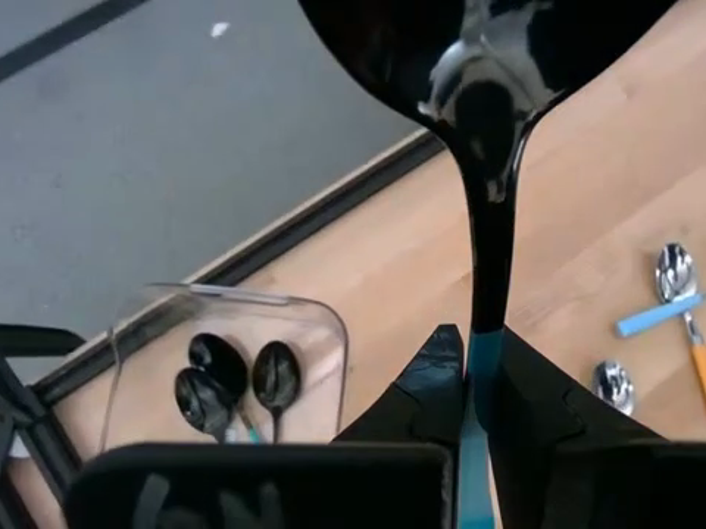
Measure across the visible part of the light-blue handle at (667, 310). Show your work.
Real size: about 8.9 cm
Edges: (618, 330), (703, 297)
Size in the image = sqrt((703 - 618)^2 + (330 - 297)^2) = 91 px
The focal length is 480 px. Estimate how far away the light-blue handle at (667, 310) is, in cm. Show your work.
Distance from the camera = focal length * real size / size in the image = 480 * 8.9 / 91 = 46.9 cm
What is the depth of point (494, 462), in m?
0.09
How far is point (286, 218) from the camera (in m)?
0.43
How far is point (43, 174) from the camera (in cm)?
127.3
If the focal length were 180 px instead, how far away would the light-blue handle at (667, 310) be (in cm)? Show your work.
Distance from the camera = focal length * real size / size in the image = 180 * 8.9 / 91 = 17.6 cm
